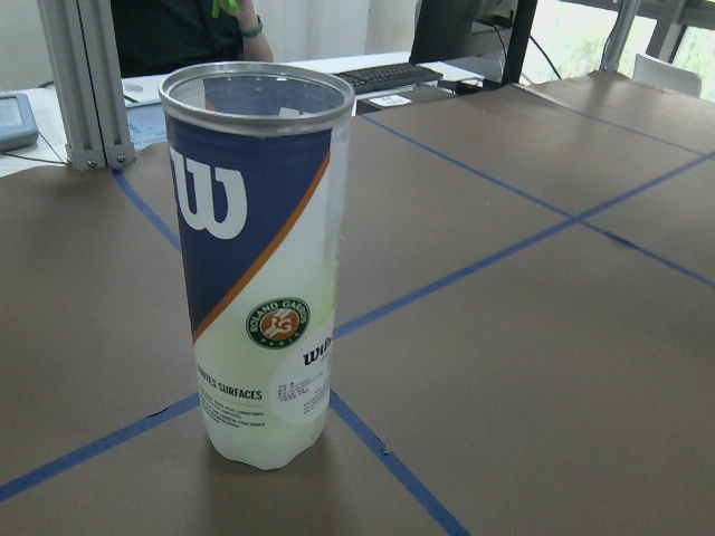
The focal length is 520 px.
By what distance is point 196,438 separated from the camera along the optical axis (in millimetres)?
316

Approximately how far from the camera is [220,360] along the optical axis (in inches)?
9.83

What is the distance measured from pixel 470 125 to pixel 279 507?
2.312 ft

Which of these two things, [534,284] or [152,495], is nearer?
[152,495]

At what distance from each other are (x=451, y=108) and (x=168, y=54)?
38.10 inches

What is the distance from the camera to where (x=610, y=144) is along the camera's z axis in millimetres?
826

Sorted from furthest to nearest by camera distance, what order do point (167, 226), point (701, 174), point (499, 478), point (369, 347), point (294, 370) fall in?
1. point (701, 174)
2. point (167, 226)
3. point (369, 347)
4. point (499, 478)
5. point (294, 370)

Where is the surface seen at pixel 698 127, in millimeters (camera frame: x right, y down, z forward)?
(621, -259, 940)

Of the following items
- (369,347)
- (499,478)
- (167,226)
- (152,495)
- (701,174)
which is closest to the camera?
(152,495)

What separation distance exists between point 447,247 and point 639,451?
253 mm

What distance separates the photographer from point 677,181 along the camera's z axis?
725 mm

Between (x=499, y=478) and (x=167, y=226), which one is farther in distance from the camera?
(x=167, y=226)

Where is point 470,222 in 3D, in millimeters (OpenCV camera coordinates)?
(125, -52, 573)

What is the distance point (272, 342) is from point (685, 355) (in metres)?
0.36

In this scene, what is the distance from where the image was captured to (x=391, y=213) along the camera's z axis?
22.59 inches

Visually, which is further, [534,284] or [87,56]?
[87,56]

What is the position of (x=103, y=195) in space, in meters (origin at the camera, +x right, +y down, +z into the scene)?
(-0.270, -0.079, 0.550)

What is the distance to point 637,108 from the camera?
100.7cm

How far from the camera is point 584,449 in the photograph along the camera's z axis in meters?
0.33

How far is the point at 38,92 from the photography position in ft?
3.62

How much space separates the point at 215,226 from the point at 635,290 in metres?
0.43

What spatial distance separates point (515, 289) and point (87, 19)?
0.49 m

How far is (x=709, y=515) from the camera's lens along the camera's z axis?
303 millimetres
